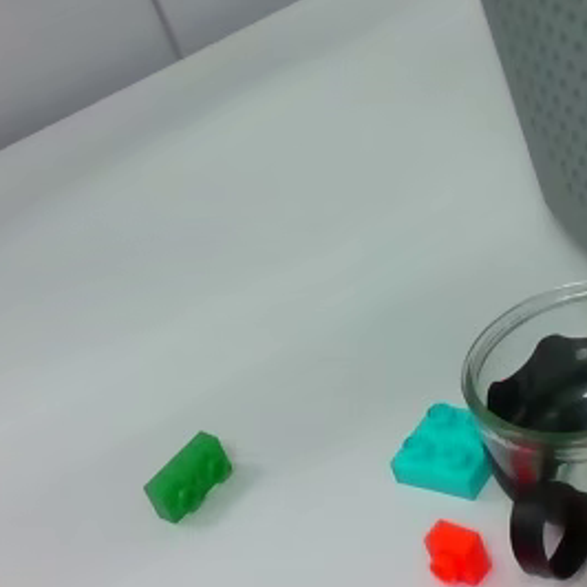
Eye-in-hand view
For the small red block at pixel (453, 548) to end up where the blue block at pixel (440, 460) is, the camera-frame move is 0.0 in left, 0.9 in up and 1.4 in forward.
If the blue block at pixel (440, 460) were picked up and set down at the small green block at pixel (199, 466), it would have traveled across the image to the left.
